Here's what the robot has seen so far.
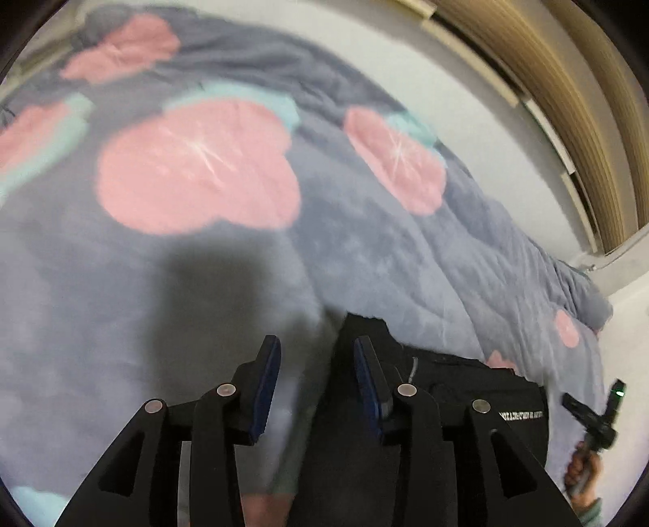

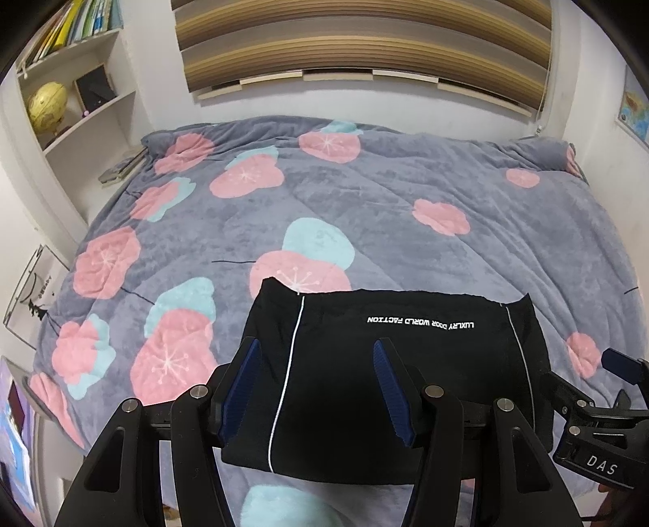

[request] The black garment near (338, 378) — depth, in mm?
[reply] 384
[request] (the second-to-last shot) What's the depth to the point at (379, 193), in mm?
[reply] 375
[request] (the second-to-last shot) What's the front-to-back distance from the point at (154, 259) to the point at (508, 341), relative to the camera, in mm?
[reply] 208
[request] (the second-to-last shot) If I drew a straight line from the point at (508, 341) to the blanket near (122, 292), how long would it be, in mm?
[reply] 619
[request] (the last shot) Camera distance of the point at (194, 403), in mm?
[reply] 69
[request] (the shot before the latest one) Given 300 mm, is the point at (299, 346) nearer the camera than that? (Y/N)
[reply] Y
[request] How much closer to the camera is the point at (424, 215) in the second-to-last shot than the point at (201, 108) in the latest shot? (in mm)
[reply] 472
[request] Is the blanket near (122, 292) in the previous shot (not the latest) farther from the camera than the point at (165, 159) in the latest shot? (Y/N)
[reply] N
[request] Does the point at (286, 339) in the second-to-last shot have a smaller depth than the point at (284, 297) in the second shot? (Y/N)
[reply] Y
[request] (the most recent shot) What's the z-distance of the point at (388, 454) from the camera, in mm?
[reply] 292
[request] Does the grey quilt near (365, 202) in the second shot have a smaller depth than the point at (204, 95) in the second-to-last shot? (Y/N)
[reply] N
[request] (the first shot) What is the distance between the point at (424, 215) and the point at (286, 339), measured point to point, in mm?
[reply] 327
